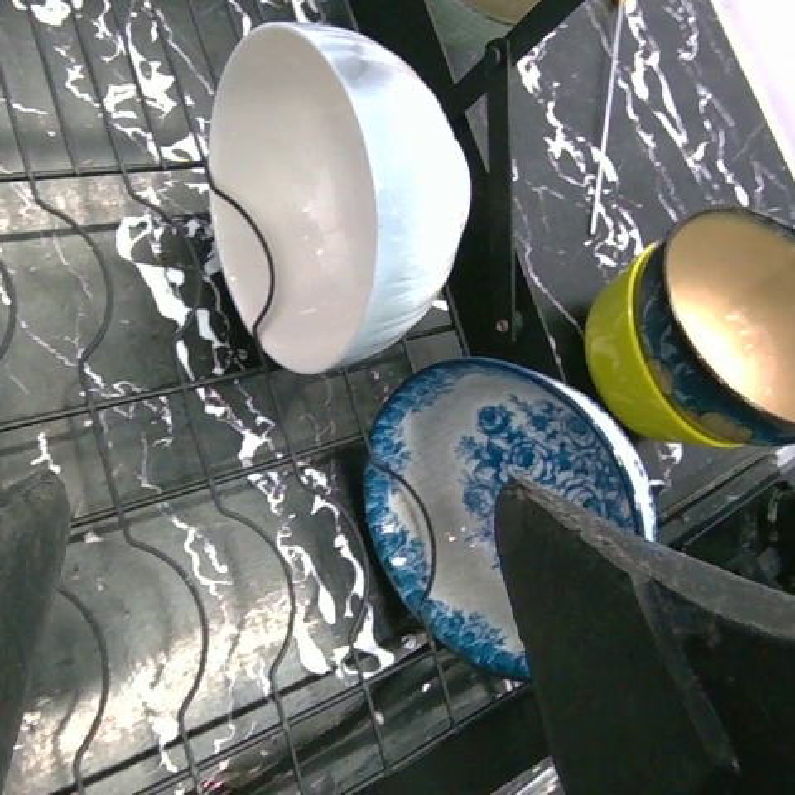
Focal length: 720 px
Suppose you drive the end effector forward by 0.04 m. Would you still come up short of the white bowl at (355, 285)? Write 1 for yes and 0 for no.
1
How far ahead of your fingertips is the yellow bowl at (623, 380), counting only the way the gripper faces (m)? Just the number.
0.154
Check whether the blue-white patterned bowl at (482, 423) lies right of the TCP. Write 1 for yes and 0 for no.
1
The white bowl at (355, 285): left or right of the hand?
right
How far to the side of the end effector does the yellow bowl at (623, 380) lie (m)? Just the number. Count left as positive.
-0.167
